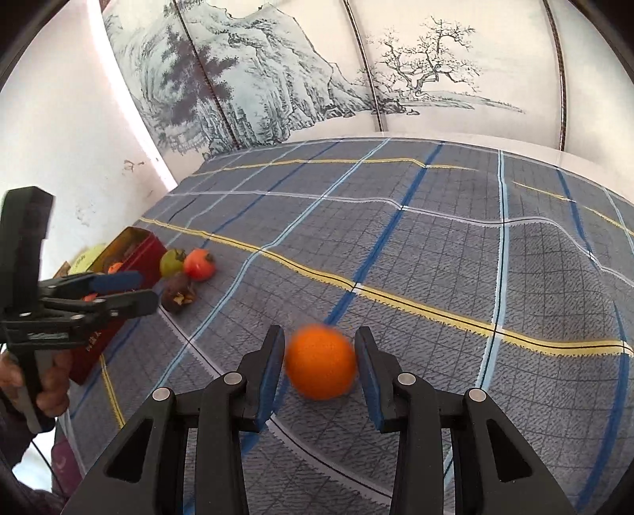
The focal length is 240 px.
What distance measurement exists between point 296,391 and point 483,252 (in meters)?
0.171

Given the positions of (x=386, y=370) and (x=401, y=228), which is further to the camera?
(x=401, y=228)

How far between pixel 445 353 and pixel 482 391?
0.059 meters

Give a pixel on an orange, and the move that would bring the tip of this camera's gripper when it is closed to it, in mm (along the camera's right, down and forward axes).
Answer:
[321,363], offset (1, 5, -27)

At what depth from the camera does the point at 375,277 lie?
178mm

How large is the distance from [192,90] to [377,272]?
2.963ft

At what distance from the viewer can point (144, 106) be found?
693 mm

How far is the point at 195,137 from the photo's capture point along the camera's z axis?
77.2 cm

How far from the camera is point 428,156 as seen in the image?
30.6cm

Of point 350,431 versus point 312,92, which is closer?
point 350,431

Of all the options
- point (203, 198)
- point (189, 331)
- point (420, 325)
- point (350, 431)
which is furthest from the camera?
point (203, 198)

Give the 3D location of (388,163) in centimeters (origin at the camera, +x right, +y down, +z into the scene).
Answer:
(10.1, -15.0, 31.6)

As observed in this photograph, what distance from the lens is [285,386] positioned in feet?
0.446

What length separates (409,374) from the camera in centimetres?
7.9

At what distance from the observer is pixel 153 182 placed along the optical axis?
982 millimetres

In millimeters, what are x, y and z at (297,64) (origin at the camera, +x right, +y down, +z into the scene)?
(-55, -547, 484)

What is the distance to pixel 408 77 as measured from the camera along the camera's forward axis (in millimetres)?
418

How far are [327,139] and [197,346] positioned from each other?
1.588 feet
